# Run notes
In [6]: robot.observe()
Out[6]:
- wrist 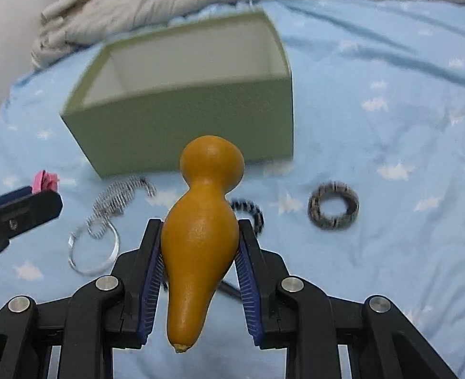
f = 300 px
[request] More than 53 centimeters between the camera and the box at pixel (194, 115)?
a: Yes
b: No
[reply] b
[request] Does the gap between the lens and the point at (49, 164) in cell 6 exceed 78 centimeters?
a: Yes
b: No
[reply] b
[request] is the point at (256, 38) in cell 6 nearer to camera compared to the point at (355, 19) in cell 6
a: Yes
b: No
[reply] a
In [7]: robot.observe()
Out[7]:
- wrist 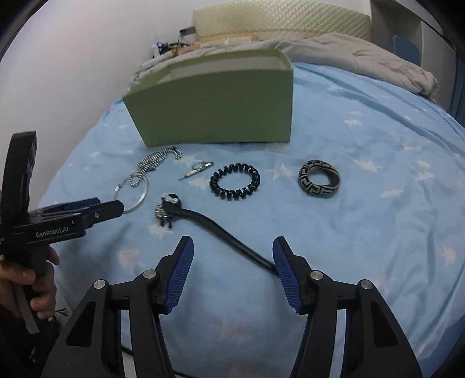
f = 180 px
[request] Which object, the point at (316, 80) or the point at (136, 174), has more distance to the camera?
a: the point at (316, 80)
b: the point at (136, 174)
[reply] a
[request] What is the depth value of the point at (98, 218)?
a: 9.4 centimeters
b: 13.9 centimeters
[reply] b
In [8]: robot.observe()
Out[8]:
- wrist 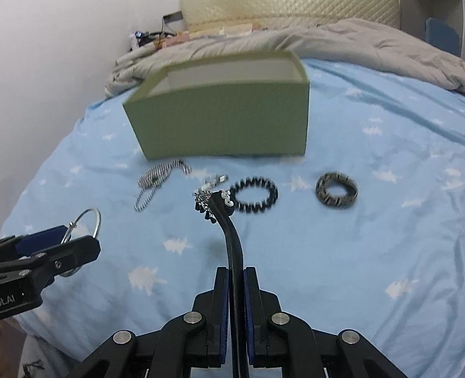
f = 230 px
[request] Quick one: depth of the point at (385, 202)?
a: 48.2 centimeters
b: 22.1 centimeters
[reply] b
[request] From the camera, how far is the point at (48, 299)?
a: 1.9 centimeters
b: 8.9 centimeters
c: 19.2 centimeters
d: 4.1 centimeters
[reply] c
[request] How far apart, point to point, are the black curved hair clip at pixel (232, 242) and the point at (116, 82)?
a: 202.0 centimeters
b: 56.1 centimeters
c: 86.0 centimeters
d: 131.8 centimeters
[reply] c
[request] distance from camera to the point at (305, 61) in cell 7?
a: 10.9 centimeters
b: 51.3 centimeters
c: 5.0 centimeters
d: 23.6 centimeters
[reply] b
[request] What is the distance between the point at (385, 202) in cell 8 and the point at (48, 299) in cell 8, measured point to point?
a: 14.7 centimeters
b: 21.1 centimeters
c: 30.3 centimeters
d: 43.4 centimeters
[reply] d
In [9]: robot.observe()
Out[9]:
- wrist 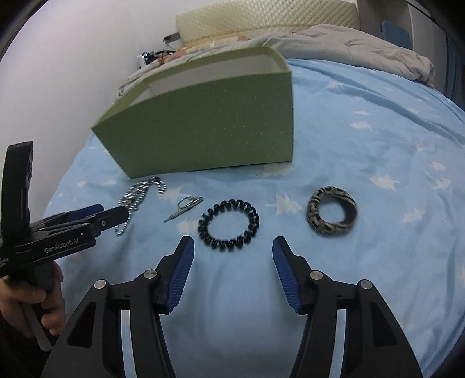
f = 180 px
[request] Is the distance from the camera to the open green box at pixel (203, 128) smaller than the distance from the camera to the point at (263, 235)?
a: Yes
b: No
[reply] b
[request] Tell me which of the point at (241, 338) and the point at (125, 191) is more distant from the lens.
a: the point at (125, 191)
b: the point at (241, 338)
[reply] a
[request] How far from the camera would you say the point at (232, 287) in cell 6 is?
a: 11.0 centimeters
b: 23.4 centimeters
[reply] b
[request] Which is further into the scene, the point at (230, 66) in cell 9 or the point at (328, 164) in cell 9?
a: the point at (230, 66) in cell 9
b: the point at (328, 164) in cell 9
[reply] a
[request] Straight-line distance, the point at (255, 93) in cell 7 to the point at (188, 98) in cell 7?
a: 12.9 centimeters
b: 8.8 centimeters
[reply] b
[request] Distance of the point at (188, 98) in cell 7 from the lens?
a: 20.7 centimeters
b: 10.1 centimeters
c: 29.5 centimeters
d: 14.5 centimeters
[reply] a
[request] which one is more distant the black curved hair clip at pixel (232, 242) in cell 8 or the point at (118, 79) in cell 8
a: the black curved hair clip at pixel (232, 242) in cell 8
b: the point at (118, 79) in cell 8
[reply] b
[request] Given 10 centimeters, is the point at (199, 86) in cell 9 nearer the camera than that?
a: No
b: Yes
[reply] a
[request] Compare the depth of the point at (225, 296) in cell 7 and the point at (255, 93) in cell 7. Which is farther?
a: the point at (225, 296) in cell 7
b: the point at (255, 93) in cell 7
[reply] b
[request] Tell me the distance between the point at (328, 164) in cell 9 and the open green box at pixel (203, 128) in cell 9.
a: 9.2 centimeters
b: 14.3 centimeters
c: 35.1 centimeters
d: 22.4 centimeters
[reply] b
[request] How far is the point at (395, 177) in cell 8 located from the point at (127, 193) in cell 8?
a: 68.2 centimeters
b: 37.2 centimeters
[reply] b
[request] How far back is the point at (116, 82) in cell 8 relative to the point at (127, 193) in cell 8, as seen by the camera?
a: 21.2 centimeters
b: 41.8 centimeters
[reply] b
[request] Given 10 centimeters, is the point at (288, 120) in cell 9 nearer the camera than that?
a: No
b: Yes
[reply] a
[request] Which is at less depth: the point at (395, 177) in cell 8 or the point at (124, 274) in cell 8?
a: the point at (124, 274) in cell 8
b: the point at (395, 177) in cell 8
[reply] a
